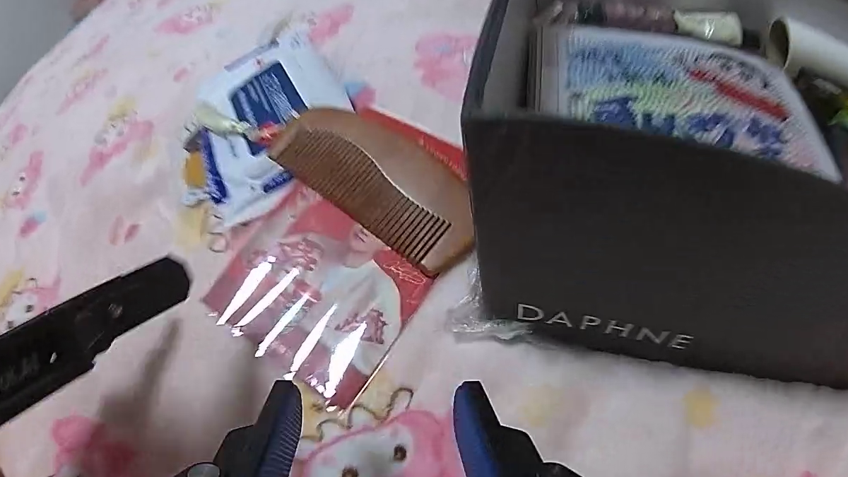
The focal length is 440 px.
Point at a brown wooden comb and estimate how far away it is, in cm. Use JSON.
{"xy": [408, 198], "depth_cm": 19.9}
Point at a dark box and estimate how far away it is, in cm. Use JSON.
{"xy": [620, 239], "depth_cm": 10.3}
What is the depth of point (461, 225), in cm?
19.1
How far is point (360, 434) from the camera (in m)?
0.163
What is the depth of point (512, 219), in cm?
11.5
